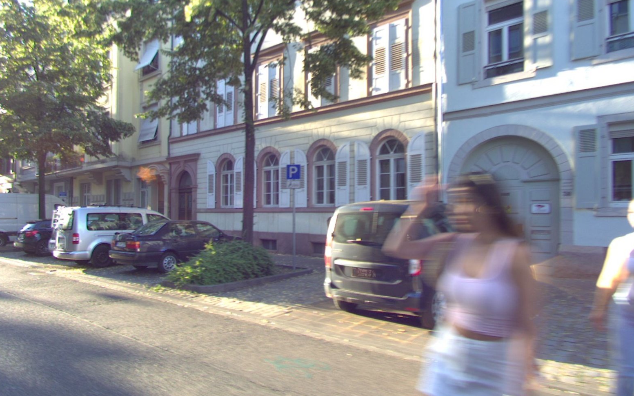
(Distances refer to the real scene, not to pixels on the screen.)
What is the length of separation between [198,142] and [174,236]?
313 inches

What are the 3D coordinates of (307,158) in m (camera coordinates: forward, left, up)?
(15.10, 0.37, 1.43)

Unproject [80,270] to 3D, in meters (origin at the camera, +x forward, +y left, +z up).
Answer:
(11.61, 7.02, -2.09)

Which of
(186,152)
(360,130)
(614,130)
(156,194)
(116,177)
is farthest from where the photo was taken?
(116,177)

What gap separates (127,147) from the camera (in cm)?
2289

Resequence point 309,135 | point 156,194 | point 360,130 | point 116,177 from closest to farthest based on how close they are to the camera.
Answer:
point 360,130, point 309,135, point 156,194, point 116,177

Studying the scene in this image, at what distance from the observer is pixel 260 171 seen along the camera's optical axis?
16.7 meters

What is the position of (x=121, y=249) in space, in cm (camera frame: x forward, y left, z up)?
(1037, 514, -131)

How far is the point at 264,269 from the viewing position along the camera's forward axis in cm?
982

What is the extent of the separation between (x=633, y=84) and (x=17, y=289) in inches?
559

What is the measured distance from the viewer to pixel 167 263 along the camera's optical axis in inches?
423

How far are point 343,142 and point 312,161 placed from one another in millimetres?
1595

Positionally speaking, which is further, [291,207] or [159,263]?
[291,207]

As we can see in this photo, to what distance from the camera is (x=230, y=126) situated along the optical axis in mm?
17535

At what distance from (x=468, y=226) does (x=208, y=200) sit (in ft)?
57.3

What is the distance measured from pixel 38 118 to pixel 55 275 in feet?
38.0

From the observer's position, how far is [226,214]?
1769 cm

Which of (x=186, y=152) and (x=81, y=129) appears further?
(x=186, y=152)

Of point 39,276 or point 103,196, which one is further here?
point 103,196

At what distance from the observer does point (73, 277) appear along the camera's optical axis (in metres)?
10.3

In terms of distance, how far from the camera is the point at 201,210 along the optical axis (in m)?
18.8

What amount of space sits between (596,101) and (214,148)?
13957mm

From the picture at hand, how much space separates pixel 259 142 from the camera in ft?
54.4
